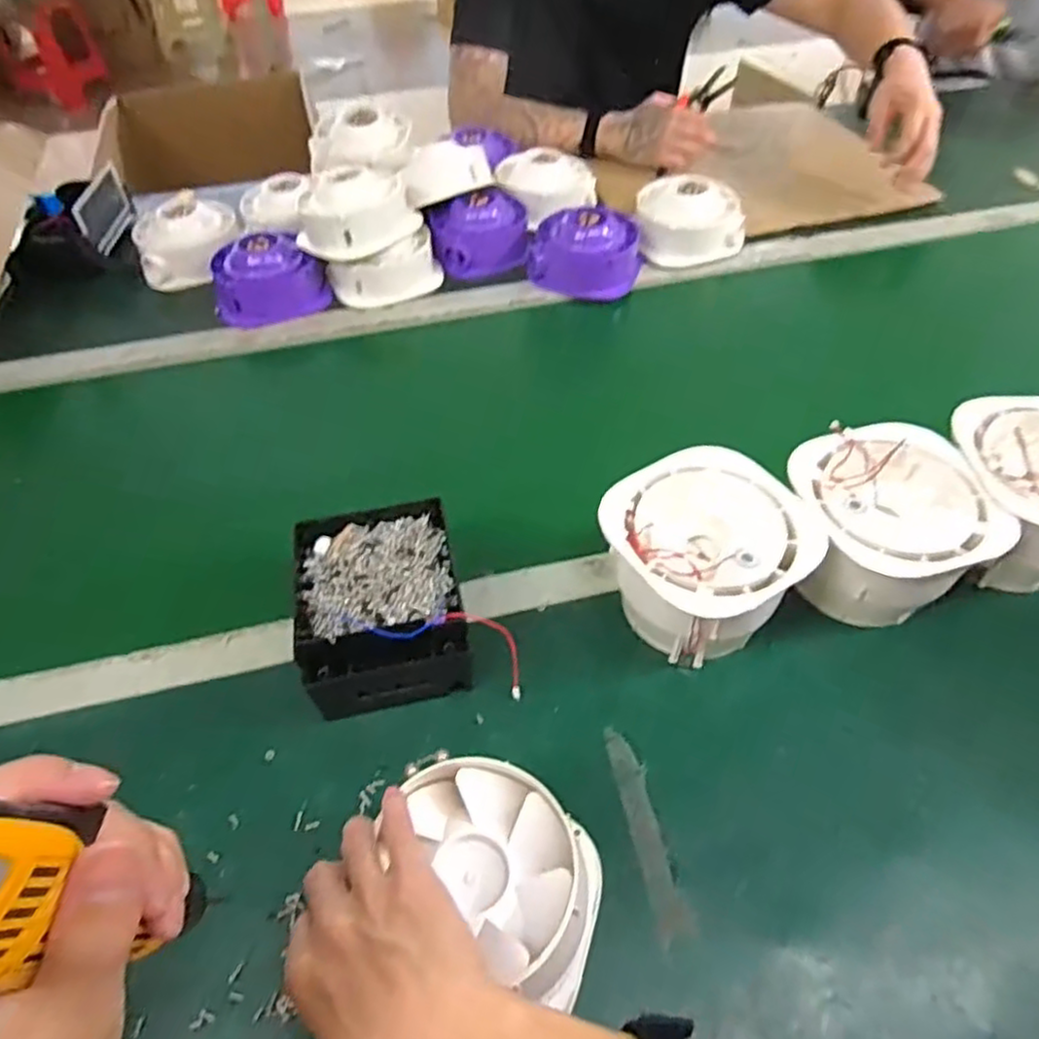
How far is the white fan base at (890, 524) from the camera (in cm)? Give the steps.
Endpoints: (787, 464), (1020, 537)
Actual span ≈ 19.5 cm
Span in pixels = √((1020 − 787)² + (537 − 464)²) = 244 px
Focal length ≈ 700 px
Depth = focal length × actual span / span in pixels = 700 × 19.5 / 244 = 55.9 cm
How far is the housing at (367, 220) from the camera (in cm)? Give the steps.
Endpoints: (299, 220), (422, 220)
Actual span ≈ 14.9 cm
Span in pixels = 422 − 299 = 123 px
Depth = focal length × actual span / span in pixels = 700 × 14.9 / 123 = 84.8 cm
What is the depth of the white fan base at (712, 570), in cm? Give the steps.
Endpoints: (774, 476), (632, 630)
Actual span ≈ 16.3 cm
Span in pixels = √((774 − 632)² + (630 − 476)²) = 209 px
Depth = focal length × actual span / span in pixels = 700 × 16.3 / 209 = 54.6 cm
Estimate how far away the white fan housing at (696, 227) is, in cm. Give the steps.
Endpoints: (634, 217), (745, 217)
Actual span ≈ 14.6 cm
Span in pixels = 745 − 634 = 111 px
Depth = focal length × actual span / span in pixels = 700 × 14.6 / 111 = 92.1 cm
